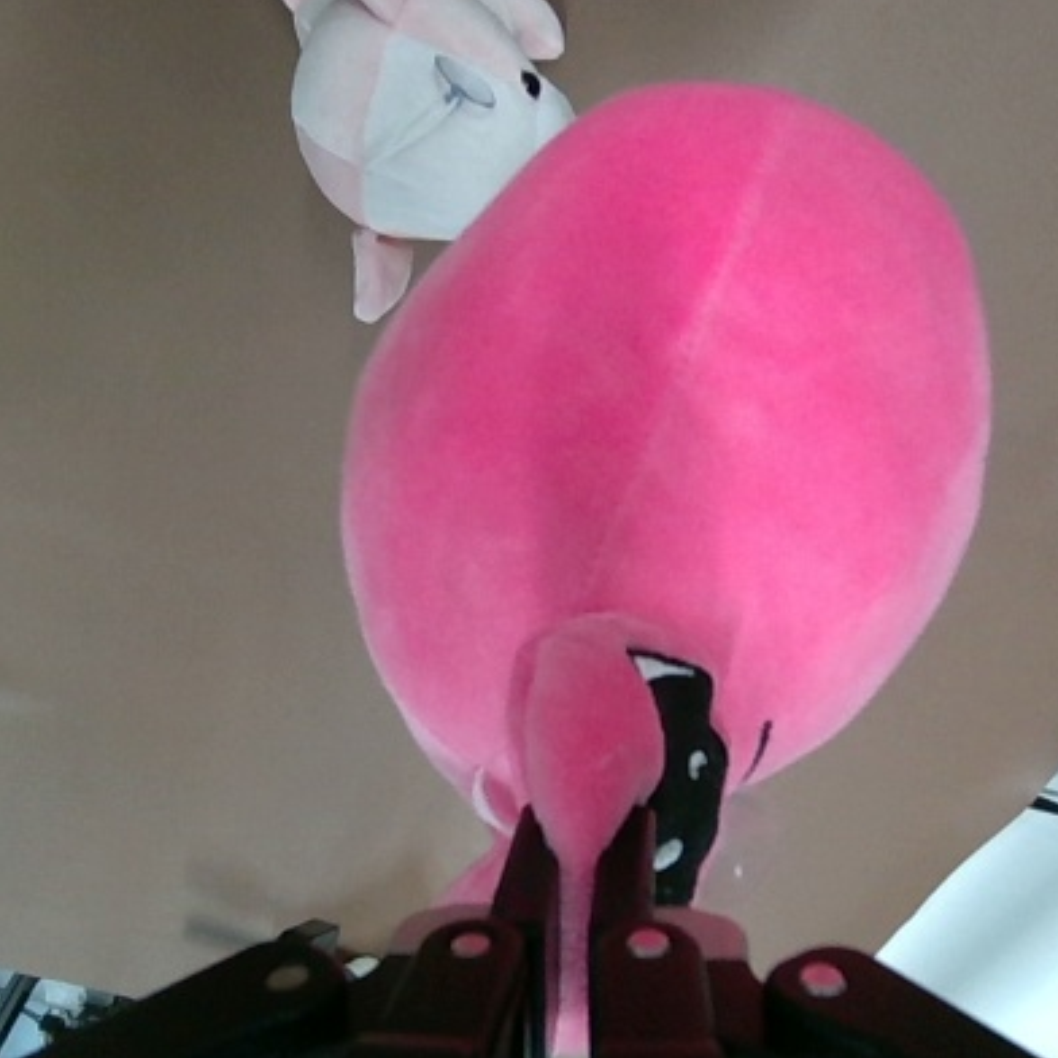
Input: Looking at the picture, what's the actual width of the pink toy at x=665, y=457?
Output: 16.0 cm
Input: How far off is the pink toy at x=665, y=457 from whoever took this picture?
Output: 18.5 cm
